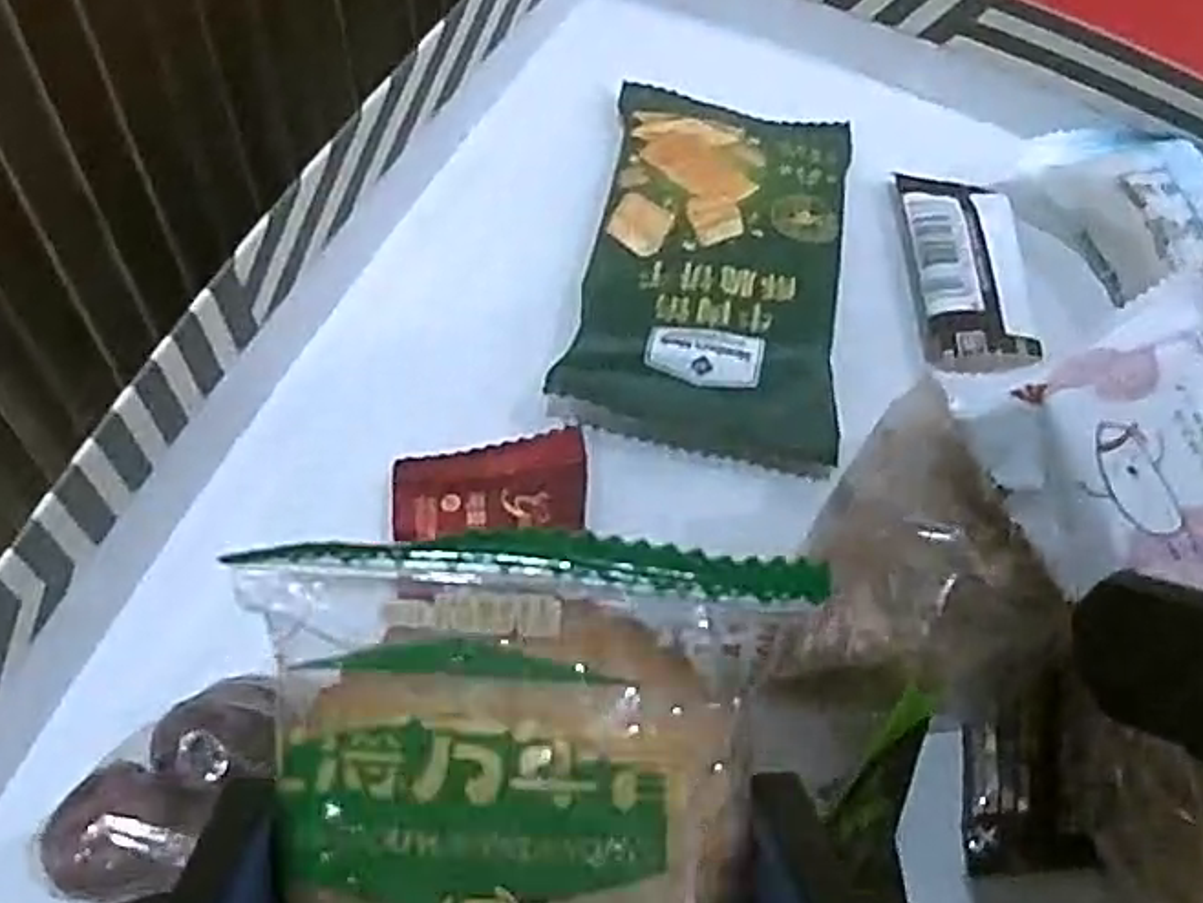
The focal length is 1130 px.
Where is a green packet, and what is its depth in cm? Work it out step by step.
Pixel: (710, 273)
Edge pixels: (591, 252), (837, 301)
Size in pixels = sqrt((837 - 591)**2 + (301 - 252)**2) = 251 px
Physical size ~ 4.8 cm
Distance = focal length * physical size / size in pixels = 1130 * 4.8 / 251 = 21.6 cm
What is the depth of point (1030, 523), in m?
0.14
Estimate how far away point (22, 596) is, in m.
0.17
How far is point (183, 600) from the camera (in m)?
0.19
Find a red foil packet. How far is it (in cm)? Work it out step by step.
Pixel: (507, 487)
Edge pixels: (392, 492), (585, 477)
Size in pixels = sqrt((585 - 392)**2 + (492 - 477)**2) = 194 px
Physical size ~ 3.4 cm
Distance = focal length * physical size / size in pixels = 1130 * 3.4 / 194 = 19.8 cm
